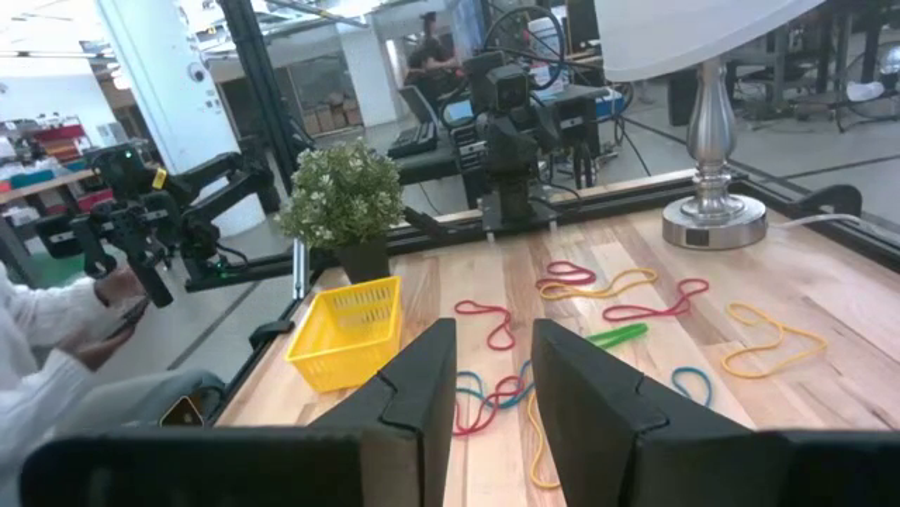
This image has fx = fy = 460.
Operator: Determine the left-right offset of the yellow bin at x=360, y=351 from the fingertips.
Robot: 10.2 centimeters left
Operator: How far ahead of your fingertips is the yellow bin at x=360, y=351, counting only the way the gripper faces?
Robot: 29.4 centimeters
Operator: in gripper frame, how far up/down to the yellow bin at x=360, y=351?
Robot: 19.0 centimeters down
